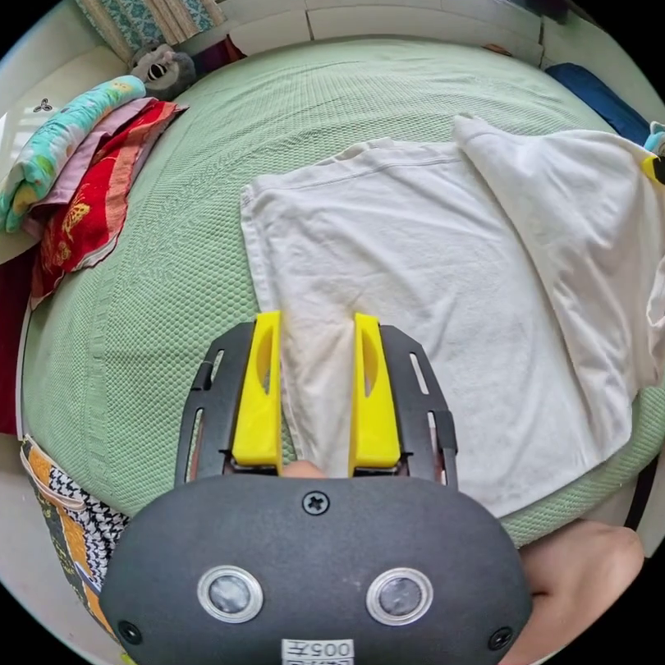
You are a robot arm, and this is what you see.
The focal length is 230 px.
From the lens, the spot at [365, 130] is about 0.213 m away.
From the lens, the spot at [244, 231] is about 0.196 m away.
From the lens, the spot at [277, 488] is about 0.048 m away.
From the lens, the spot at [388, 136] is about 0.205 m away.
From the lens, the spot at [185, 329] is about 0.190 m away.
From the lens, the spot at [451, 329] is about 0.154 m away.
